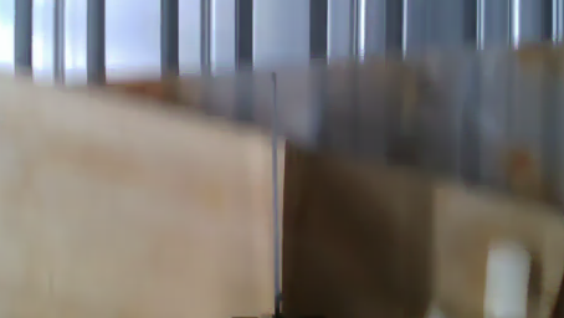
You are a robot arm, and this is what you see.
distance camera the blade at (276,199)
28 centimeters
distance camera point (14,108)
29 centimeters
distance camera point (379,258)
28 centimeters
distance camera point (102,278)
28 centimeters
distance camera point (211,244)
28 centimeters
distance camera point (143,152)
28 centimeters
